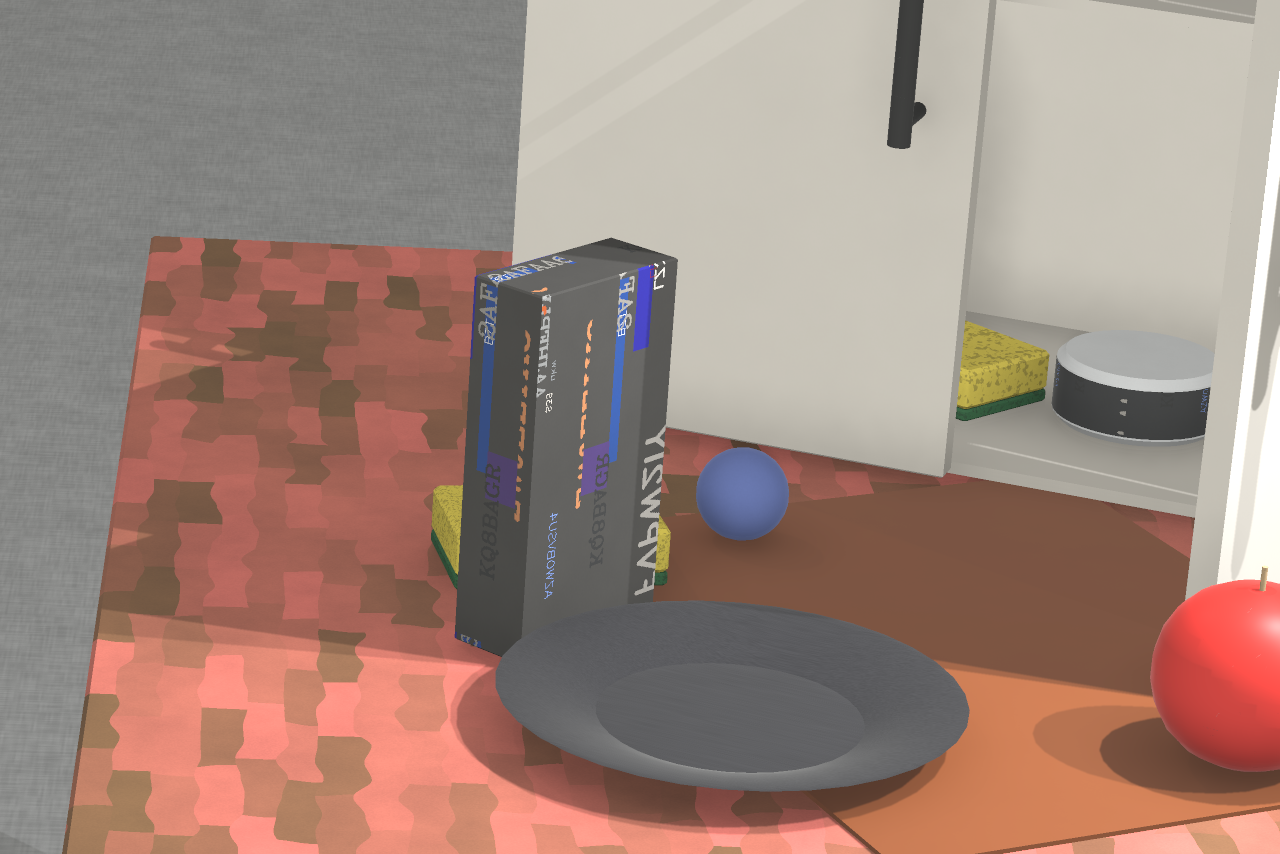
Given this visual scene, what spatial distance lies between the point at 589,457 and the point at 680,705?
115 mm

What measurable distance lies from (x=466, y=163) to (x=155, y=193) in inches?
15.50

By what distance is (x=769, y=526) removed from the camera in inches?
74.38

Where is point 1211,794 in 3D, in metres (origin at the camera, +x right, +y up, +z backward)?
(0.231, -0.148, -1.670)

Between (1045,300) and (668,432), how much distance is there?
10.91 inches

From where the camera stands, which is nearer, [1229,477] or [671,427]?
[1229,477]

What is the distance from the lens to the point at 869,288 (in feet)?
6.484

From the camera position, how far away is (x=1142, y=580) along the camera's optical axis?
1.889m

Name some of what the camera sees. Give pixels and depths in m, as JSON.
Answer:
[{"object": "box", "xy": [563, 438], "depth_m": 1.728}, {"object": "plate", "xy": [732, 696], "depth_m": 1.721}]

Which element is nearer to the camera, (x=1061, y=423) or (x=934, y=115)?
(x=934, y=115)

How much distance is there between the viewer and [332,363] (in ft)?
6.907

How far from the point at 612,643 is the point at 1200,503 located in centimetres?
25.4

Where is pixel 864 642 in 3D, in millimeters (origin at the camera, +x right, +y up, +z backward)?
(96, -92, -1760)

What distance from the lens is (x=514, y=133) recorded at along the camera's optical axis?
493.5 cm

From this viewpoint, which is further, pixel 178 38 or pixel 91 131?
pixel 178 38

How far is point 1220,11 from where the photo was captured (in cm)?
190.9

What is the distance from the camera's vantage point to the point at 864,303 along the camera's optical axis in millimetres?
1979

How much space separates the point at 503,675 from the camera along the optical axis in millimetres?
1697
